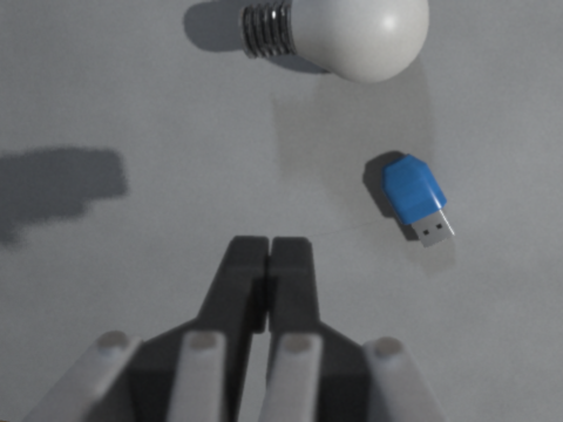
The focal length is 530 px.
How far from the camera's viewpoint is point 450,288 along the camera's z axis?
0.205 meters

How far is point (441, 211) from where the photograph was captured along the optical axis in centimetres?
18.7

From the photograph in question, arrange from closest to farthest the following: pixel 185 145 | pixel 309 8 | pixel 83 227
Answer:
1. pixel 309 8
2. pixel 185 145
3. pixel 83 227

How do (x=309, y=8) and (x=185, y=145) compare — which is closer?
(x=309, y=8)

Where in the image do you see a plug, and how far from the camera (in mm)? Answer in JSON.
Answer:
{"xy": [416, 198], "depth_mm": 185}

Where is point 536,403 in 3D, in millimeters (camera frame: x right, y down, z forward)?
(105, 80, 213)

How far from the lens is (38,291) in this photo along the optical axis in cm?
25.8

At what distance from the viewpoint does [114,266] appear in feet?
0.794

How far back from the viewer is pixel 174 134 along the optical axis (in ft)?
0.693

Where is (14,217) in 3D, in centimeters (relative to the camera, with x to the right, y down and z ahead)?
(-11.9, 0.3, 24.6)

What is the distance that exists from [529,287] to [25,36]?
217mm

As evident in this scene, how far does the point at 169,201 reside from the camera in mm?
223

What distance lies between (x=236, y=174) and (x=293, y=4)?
0.241 feet

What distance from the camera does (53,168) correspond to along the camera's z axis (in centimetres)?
23.1

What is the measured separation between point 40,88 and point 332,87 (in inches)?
4.67

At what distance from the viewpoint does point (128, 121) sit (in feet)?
0.704

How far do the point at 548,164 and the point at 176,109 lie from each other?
0.453ft

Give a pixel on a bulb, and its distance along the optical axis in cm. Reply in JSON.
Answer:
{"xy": [338, 34], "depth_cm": 14.8}

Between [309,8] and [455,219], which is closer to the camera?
[309,8]
